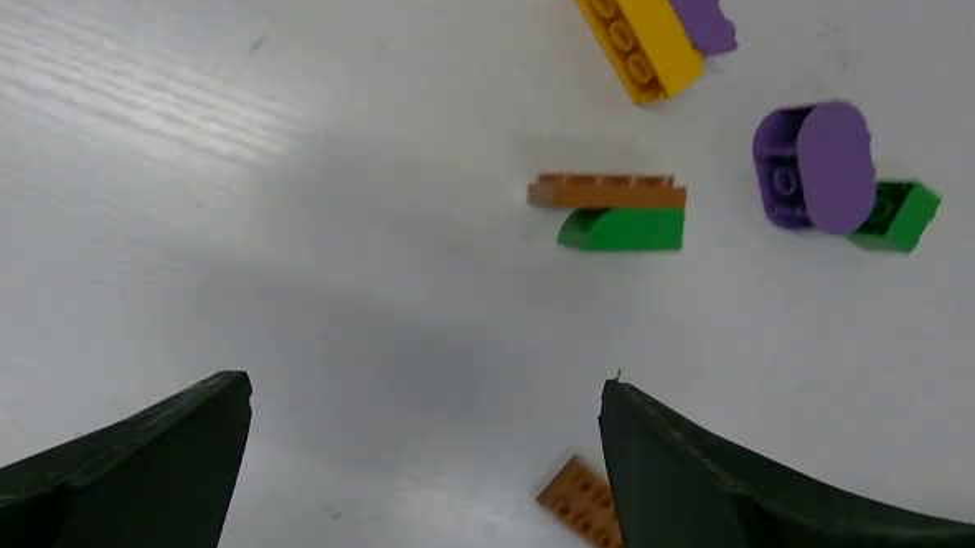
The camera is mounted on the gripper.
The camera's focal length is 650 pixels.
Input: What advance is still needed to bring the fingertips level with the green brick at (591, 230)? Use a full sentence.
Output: The axial distance from the jaws to the green brick at (591, 230) is 12.4 centimetres.
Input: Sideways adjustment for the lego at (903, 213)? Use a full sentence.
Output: The side-to-side move that centers the gripper on the lego at (903, 213) is 22.5 centimetres right.
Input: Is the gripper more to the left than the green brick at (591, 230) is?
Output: yes
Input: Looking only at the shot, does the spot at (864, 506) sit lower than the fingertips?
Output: Yes.
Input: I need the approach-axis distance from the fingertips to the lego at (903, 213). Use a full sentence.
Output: The along-axis distance from the fingertips to the lego at (903, 213) works out to 15.6 centimetres.
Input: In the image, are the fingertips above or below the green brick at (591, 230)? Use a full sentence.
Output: The fingertips appear below the green brick at (591, 230) in the image.
